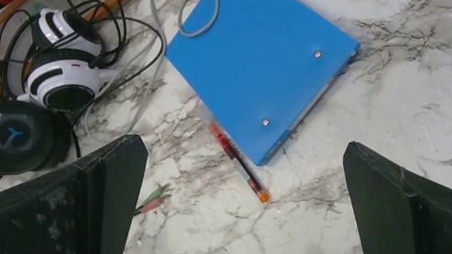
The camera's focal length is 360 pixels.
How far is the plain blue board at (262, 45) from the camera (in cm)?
40.6
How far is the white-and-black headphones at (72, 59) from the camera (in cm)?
52.1
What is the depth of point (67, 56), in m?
0.487
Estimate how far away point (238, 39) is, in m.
0.430
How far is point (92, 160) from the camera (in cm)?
12.0
